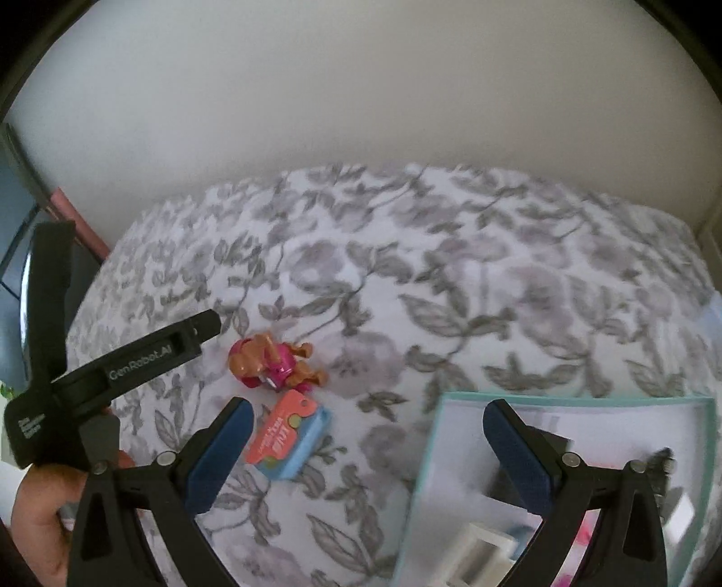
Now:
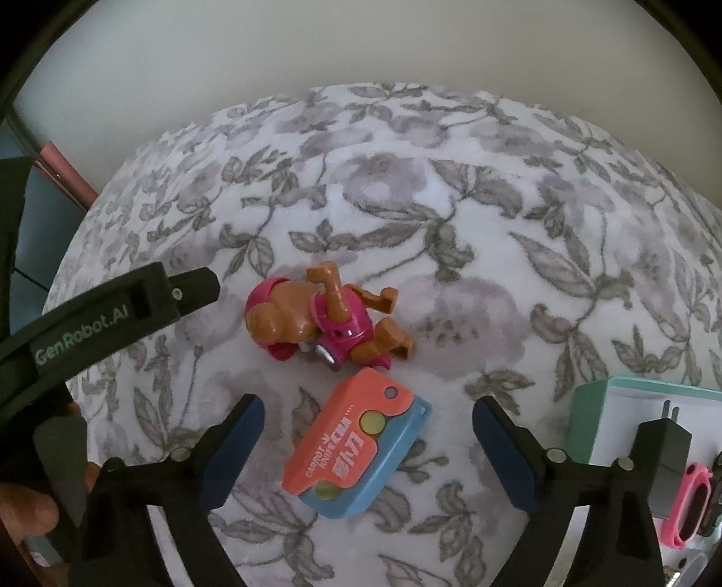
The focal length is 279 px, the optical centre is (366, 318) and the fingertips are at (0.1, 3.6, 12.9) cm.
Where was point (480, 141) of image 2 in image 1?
[394, 218]
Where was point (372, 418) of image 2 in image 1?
[294, 418]
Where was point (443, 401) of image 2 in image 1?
[343, 411]
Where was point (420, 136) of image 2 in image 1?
[350, 221]
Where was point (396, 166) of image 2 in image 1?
[323, 255]
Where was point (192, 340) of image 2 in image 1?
[197, 377]
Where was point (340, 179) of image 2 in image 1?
[290, 265]
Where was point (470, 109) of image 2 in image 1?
[395, 186]
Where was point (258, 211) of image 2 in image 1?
[238, 290]
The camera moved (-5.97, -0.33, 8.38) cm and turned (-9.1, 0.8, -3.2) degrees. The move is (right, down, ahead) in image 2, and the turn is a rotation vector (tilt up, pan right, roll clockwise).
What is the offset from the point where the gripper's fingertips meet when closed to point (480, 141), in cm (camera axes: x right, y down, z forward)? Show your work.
In image 1: (394, 218)
Lens distortion: too large to triangulate
Depth ≈ 18.1 cm
Right of the camera ≈ 9.4 cm
Down from the camera ≈ -14.6 cm
Offset = (right, down, depth) − fingertips = (9.4, -14.6, 18.1) − (0.1, 3.6, 12.9) = (9.3, -18.2, 5.2) cm
Would closing now pinch that exact spot? no
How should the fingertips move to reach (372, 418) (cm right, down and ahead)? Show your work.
In image 1: (294, 418)
Lens distortion: too large to triangulate
Depth ≈ 11.0 cm
Right of the camera ≈ 0.2 cm
Down from the camera ≈ 4.1 cm
Offset = (right, down, depth) − fingertips = (0.2, 4.1, 11.0) − (0.1, 3.6, 12.9) = (0.1, 0.5, -1.9) cm
Would closing now pinch that exact spot? yes
